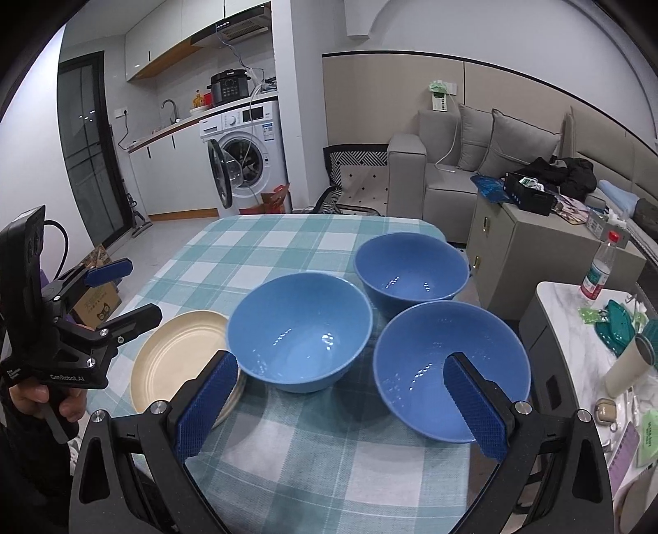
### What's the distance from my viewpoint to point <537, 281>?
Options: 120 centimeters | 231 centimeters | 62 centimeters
62 centimeters

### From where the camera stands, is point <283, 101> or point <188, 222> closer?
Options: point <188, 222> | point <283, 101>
point <283, 101>

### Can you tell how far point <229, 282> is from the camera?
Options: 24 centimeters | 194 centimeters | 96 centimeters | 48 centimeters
48 centimeters

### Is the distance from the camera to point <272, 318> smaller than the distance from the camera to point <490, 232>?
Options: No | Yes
Yes

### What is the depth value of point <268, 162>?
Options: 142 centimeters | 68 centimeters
142 centimeters

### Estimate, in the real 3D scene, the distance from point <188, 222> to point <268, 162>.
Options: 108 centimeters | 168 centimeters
108 centimeters

